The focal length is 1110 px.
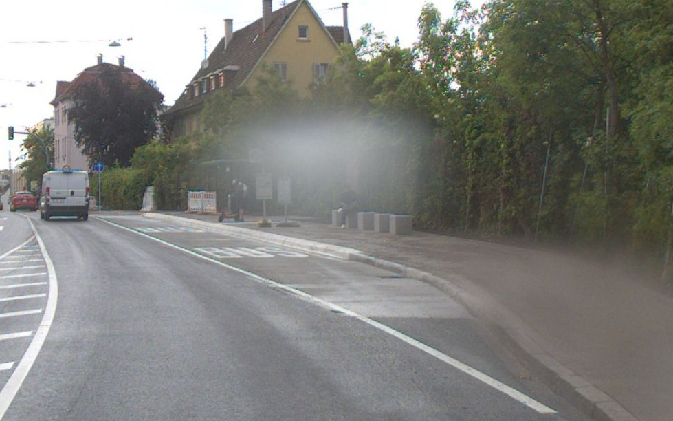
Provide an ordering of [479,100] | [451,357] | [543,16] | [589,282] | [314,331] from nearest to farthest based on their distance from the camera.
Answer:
1. [451,357]
2. [314,331]
3. [589,282]
4. [543,16]
5. [479,100]

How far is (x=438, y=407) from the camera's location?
778 cm

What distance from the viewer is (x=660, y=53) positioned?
13.5m

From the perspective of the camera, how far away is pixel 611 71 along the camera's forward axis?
79.1 ft

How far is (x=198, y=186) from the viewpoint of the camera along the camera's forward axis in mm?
64074

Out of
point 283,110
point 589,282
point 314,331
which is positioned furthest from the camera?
point 283,110

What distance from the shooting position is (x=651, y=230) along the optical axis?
16.6 m

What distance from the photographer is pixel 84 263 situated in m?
21.5

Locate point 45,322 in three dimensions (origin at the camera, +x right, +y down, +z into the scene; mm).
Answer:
(-3243, 1194, 12172)

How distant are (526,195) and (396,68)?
33.1ft

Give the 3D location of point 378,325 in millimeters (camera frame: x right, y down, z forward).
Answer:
(450, 1196, 12374)

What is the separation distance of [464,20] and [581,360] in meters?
22.4

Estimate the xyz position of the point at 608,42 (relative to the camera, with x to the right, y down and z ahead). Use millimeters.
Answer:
(5251, -3112, 22133)

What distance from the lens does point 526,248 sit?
931 inches

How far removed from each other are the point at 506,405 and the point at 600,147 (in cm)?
1226

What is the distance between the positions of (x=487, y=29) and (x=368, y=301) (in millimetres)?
14236

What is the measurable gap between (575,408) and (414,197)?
1057 inches

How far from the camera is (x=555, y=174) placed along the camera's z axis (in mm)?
24166

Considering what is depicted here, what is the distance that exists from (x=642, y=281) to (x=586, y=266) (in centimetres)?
271

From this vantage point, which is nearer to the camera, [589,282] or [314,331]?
[314,331]

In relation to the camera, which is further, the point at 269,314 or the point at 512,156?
the point at 512,156

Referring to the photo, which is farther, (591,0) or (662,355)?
(591,0)

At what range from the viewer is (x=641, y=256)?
1698 cm
